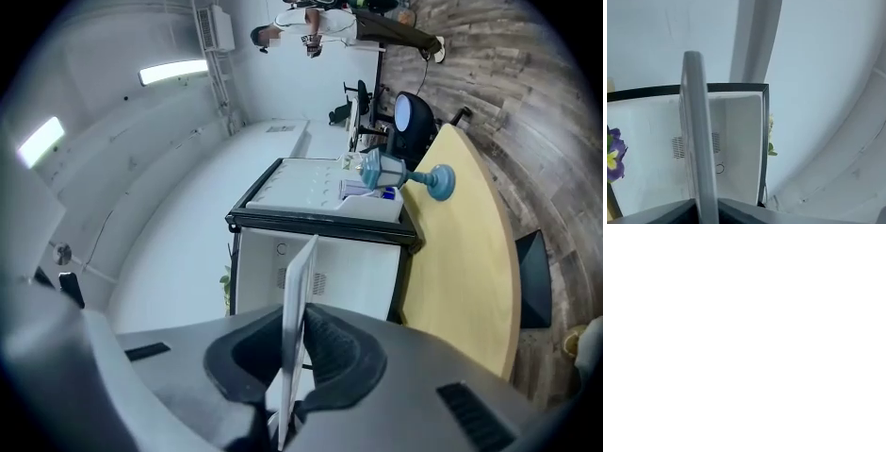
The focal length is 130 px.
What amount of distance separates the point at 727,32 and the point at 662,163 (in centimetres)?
72.0

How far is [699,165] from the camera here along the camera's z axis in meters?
0.07

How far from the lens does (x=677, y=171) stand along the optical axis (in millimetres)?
435

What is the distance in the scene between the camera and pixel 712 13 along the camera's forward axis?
0.60m

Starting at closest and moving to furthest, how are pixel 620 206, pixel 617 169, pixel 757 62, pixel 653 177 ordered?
pixel 617 169
pixel 620 206
pixel 653 177
pixel 757 62

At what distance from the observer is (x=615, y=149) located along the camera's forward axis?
4.46 inches

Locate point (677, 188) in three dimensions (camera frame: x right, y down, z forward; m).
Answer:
(-0.257, 0.299, 0.412)

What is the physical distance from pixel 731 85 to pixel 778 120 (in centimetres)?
85.4

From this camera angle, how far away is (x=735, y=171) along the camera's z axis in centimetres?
47.7

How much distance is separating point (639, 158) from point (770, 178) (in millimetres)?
1890

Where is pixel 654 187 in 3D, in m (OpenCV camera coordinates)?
(-0.347, 0.296, 0.377)

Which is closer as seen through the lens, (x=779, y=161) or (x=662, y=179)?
(x=662, y=179)

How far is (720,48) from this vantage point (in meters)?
0.71

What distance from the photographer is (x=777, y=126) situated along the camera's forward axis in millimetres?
1161

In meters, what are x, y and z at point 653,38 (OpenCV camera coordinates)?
(-0.413, -0.382, 0.509)

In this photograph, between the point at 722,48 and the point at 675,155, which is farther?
the point at 722,48

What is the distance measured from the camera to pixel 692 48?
0.63 metres

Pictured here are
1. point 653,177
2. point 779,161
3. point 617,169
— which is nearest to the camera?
point 617,169

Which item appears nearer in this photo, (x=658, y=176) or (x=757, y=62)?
(x=658, y=176)

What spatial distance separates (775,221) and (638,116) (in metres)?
0.48

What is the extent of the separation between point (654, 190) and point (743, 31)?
0.90 m

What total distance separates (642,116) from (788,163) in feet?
6.02

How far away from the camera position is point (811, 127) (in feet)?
4.77
